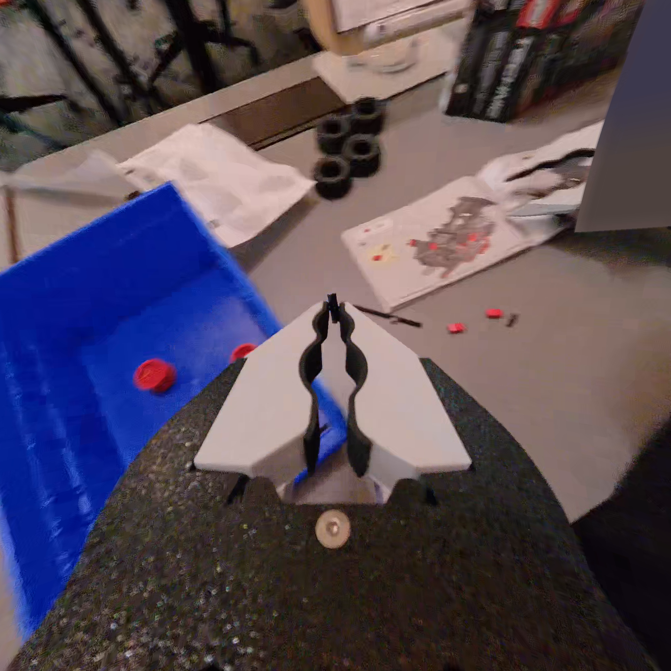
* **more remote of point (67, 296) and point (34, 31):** Point (34, 31)
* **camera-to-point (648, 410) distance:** 27 centimeters
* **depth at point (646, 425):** 26 centimeters
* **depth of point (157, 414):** 30 centimeters
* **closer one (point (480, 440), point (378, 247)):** Point (480, 440)
